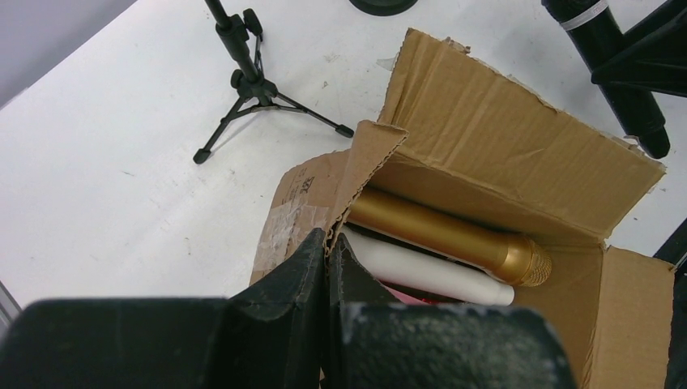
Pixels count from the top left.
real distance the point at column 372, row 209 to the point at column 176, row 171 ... 28.6 cm
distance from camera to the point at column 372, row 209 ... 26.9 cm
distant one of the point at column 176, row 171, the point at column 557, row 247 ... the point at column 176, row 171
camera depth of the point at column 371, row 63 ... 45.3 cm
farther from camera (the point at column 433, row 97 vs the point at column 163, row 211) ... the point at column 163, row 211
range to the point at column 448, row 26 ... 45.9 cm
